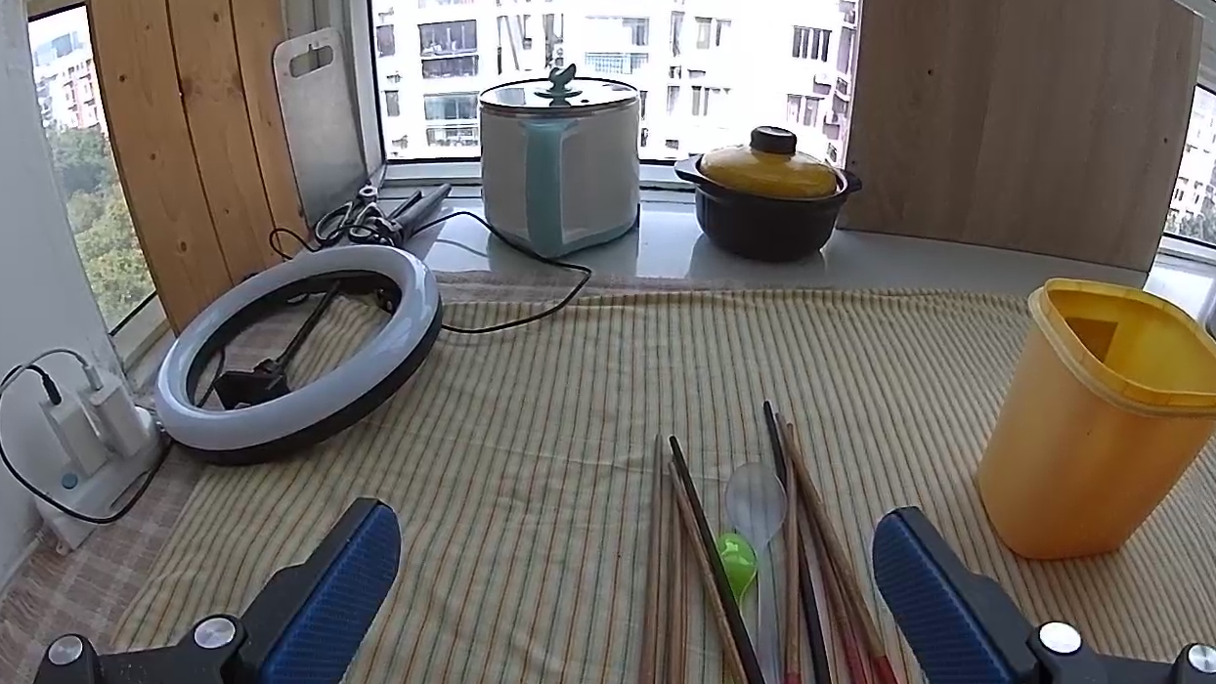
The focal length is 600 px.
[request] From the camera's view, to reach the white pot at (560,163), which way must the empty yellow tub at (1106,418) travel horizontally?
[reply] Left.
[request] The empty yellow tub at (1106,418) stays where it is. Does the striped cloth at (481,505) need to be moved left or right to reach it?
[reply] Right.
[request] Ignoring left and right, is the striped cloth at (481,505) up or down from the white pot at (560,163) in the picture?
[reply] Down.
[request] To drag the empty yellow tub at (1106,418) across to the white pot at (560,163), does it go up or down in the image?
[reply] Up.
[request] From the camera's viewpoint, does the empty yellow tub at (1106,418) sit closer or farther than the striped cloth at (481,505)?
[reply] Closer.
